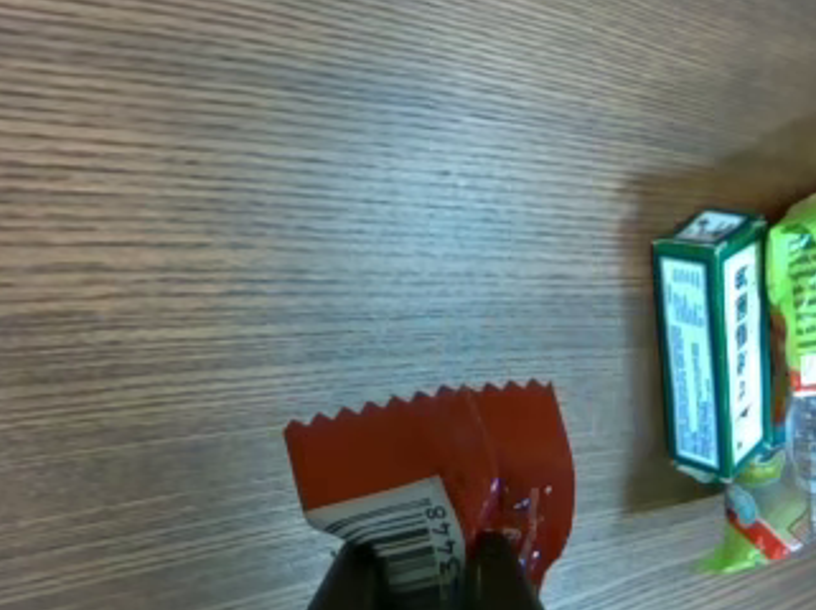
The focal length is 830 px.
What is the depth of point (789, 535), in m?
0.30
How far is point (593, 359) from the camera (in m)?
0.29
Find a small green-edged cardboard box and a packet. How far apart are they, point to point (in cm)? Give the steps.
Small green-edged cardboard box: at (710, 257), depth ≈ 27.3 cm
Packet: at (425, 471), depth ≈ 8.8 cm
Offset in the image plane ≈ 9.8 cm
Depth offset = 27.3 − 8.8 = 18.5 cm
Total distance = √(offset in the image plane² + depth offset²) = √(9.8² + 18.5²) = 20.9 cm
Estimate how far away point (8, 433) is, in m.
0.17
